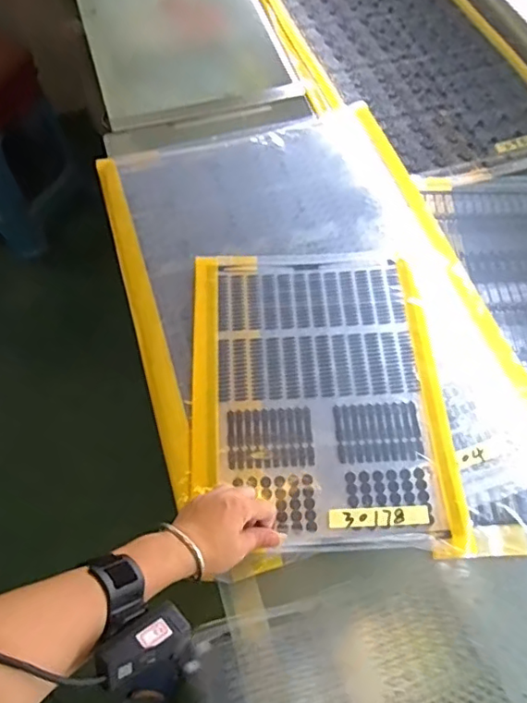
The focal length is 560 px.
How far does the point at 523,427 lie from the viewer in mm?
650

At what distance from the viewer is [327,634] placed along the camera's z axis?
0.461 meters

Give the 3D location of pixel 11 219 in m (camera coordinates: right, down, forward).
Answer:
(-0.743, -0.384, 1.715)

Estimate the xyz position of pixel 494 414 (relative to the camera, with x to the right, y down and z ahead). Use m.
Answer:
(0.277, 0.077, 0.663)

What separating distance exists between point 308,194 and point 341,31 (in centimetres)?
43.8

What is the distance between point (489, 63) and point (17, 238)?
1341 millimetres

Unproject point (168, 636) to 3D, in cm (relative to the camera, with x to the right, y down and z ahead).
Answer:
(-7.3, 21.9, 41.4)

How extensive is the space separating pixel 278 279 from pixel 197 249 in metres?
0.130

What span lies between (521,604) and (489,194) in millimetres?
595

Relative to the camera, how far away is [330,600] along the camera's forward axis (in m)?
0.482

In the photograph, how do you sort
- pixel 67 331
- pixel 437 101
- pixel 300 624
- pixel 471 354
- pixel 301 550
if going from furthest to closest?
pixel 67 331 → pixel 437 101 → pixel 471 354 → pixel 301 550 → pixel 300 624

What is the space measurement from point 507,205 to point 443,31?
44.7cm

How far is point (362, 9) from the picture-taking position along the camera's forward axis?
1.138 metres

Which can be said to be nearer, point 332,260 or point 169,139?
point 332,260

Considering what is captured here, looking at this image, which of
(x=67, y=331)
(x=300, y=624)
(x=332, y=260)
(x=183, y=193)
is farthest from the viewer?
(x=67, y=331)

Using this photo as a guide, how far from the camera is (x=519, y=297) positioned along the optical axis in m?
0.753

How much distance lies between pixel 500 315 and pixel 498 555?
0.315 meters

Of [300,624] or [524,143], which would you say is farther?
[524,143]

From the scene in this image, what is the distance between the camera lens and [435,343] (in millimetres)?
719

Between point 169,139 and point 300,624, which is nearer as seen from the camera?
point 300,624

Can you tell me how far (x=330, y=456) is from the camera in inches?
25.14

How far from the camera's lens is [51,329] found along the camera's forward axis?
1.731 meters

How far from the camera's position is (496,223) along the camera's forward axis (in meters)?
0.836
